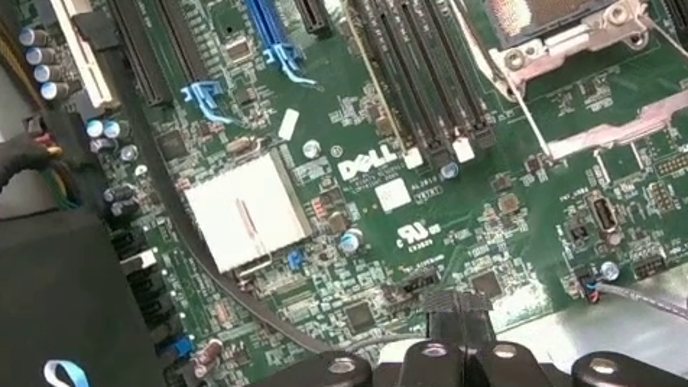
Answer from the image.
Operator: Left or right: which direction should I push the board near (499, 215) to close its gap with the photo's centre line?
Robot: Left.
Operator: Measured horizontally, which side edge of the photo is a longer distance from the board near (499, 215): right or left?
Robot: Left.
